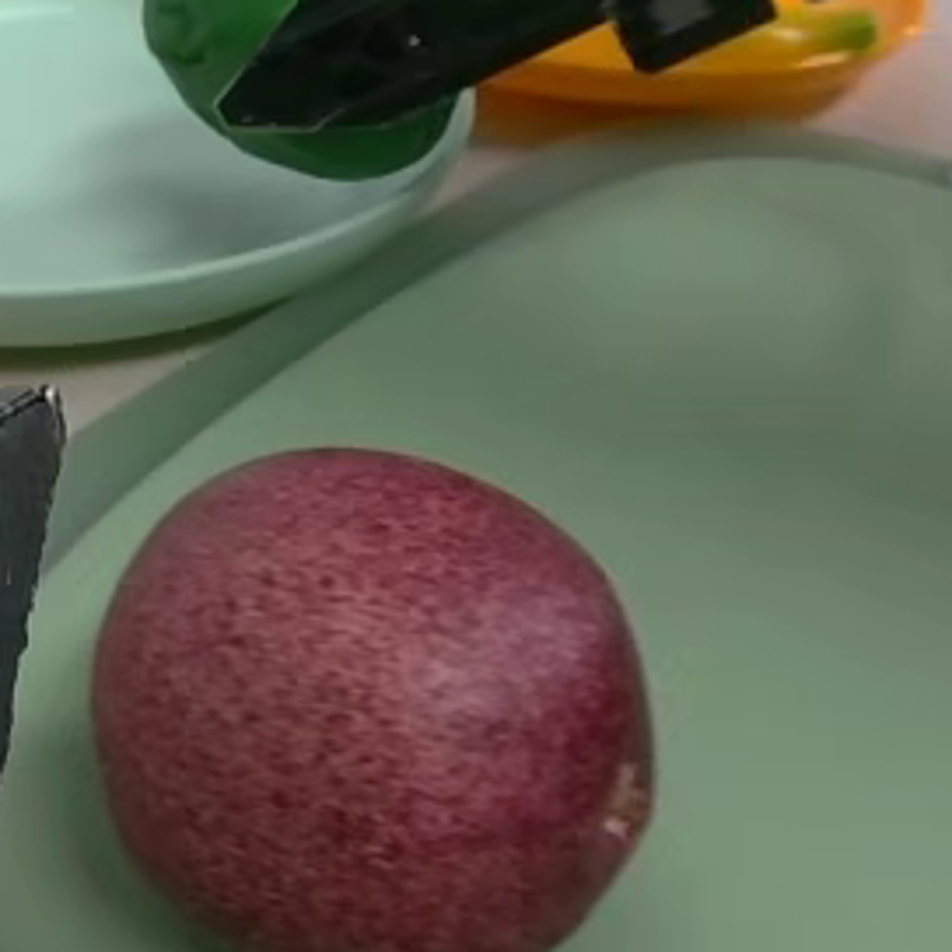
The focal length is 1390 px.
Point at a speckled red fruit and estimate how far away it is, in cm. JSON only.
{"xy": [376, 722], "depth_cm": 13.4}
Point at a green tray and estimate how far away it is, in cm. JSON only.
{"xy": [733, 348], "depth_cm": 28.0}
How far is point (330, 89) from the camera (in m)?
0.261
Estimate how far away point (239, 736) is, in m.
0.138
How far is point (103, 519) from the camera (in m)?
0.226
